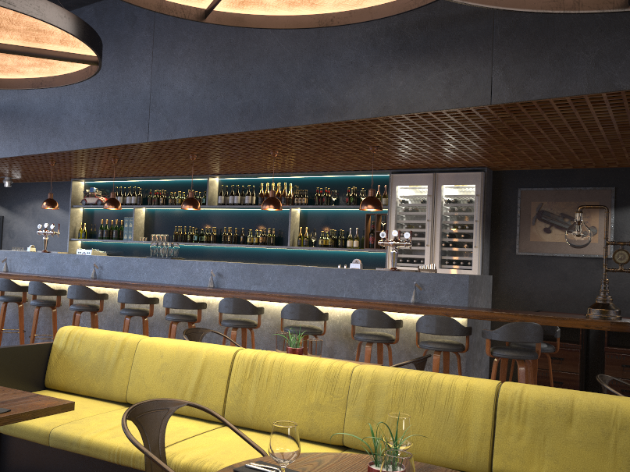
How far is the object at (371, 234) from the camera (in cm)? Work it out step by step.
Endpoints: (372, 222), (371, 248)
Real size: about 34.6 cm
Apparent size = sqrt((372 - 371)^2 + (248 - 222)^2) = 26 px
Focal length: about 690 px
Distance from the camera = focal length * real size / apparent size = 690 * 34.6 / 26 = 918.2 cm
